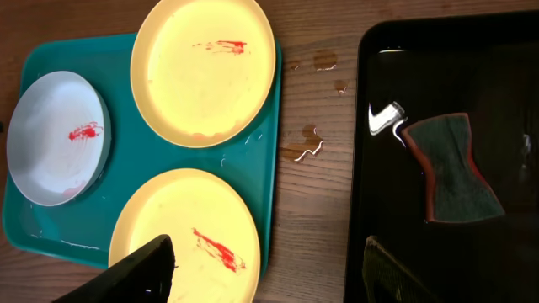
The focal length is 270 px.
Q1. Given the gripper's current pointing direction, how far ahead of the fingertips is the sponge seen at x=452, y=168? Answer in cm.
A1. That'd be 12.5 centimeters.

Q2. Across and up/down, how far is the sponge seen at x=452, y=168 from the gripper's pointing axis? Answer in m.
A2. To line the gripper up with the sponge seen at x=452, y=168 in its own frame, it should move 0.151 meters to the right and 0.035 meters down.

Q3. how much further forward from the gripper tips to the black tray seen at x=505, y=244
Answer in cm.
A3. Roughly 10.6 centimeters.

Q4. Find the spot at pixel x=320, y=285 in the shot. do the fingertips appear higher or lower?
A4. The fingertips are higher in the shot.

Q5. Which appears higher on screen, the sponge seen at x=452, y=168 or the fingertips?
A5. The sponge seen at x=452, y=168 is higher in the 2D image.

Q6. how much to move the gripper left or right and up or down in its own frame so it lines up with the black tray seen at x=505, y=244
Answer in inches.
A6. It's 8.0 inches to the right and 3.8 inches down in the gripper's frame.

